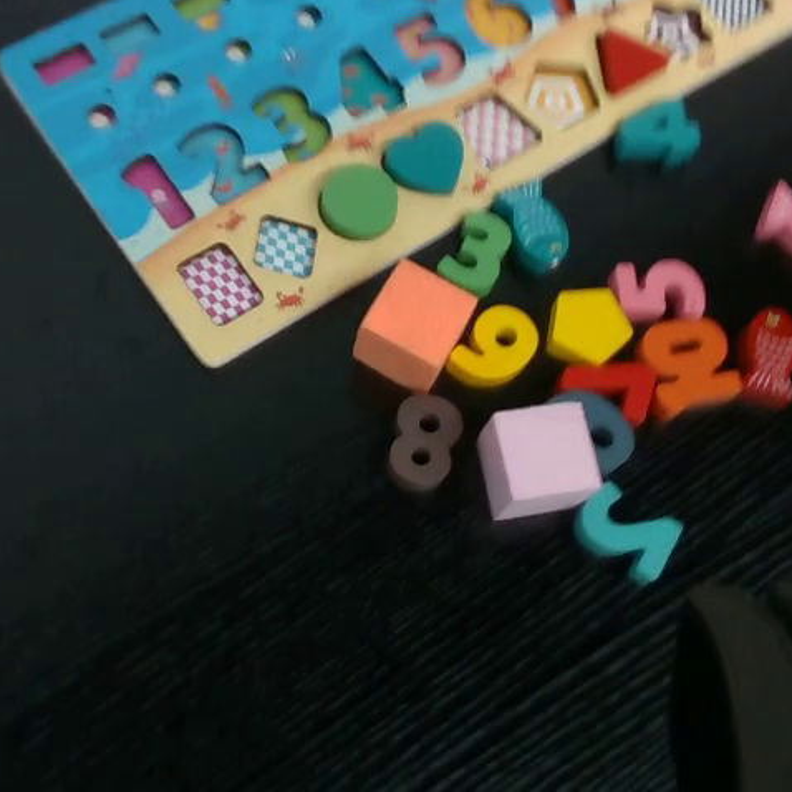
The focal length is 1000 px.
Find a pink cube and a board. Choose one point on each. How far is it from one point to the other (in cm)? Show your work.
Pink cube: pixel (534, 451), depth ≈ 39.5 cm
Board: pixel (199, 116), depth ≈ 48.2 cm
Offset across the image ≈ 21.3 cm
Depth offset = 48.2 - 39.5 = 8.7 cm
Straight-line distance = √(offset across the image² + depth offset²) = √(21.3² + 8.7²) = 23.0 cm
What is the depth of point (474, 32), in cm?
50.4
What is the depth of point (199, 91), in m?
0.49
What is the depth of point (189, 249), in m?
0.45
